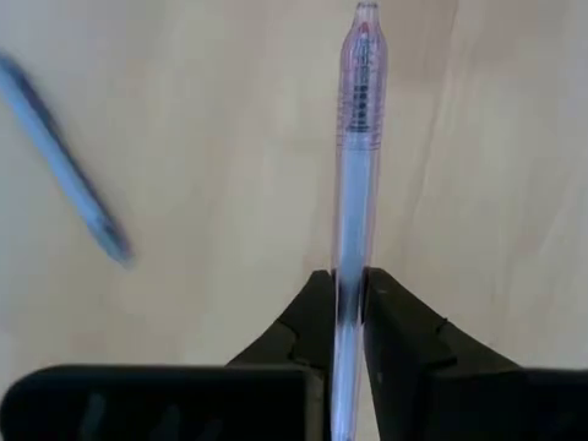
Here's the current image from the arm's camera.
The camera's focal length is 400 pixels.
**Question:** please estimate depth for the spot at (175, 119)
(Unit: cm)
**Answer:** around 19.1 centimeters

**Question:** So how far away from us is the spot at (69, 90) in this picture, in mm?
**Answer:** around 200 millimeters

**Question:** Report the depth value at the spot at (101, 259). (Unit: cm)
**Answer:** around 19.4 centimeters

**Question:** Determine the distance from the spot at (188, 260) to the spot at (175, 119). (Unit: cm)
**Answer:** around 6.7 centimeters

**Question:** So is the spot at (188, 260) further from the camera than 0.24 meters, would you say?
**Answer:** no

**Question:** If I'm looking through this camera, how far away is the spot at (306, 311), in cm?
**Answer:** around 8.0 centimeters

